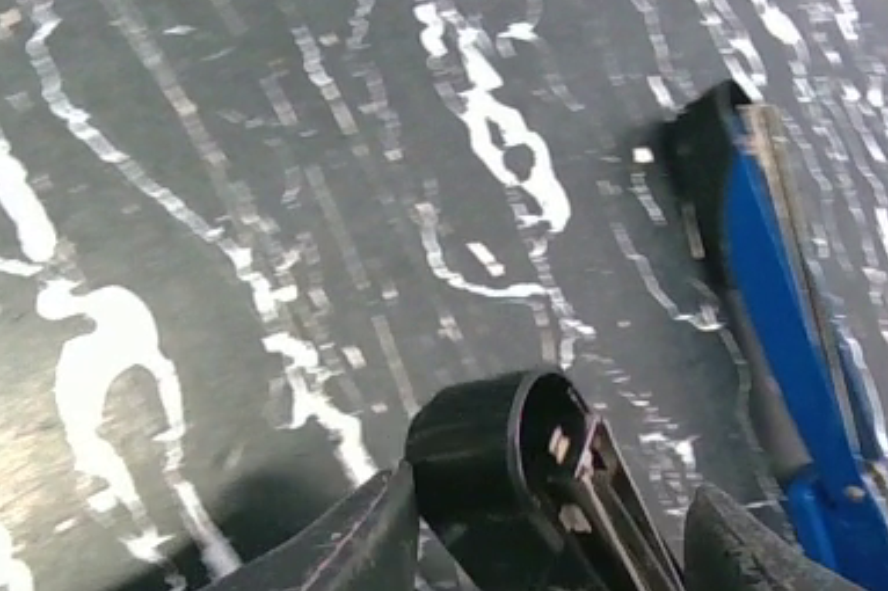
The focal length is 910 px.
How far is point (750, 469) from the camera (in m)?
0.30
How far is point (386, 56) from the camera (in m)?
0.22
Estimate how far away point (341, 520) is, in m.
0.12
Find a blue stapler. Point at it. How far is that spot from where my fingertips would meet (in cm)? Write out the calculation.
Where the fingertips would meet: at (547, 504), depth ≈ 14.9 cm
Blue stapler: at (722, 149), depth ≈ 29.3 cm
Ahead = object depth − fingertip depth = 29.3 − 14.9 = 14.4 cm
Right of the fingertips ≈ 5.5 cm
Down from the fingertips ≈ -9.6 cm
Total distance = √(ahead² + right² + down²) = √(14.4² + 5.5² + (-9.6)²) = 18.2 cm
